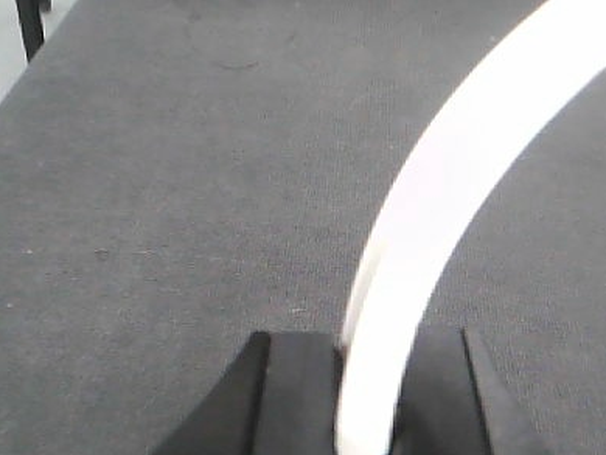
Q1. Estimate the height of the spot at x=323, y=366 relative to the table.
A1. It's 27.3 centimeters up.

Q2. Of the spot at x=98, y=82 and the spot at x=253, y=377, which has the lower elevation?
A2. It's the spot at x=98, y=82.

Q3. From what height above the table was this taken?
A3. The camera is at 35.5 centimeters.

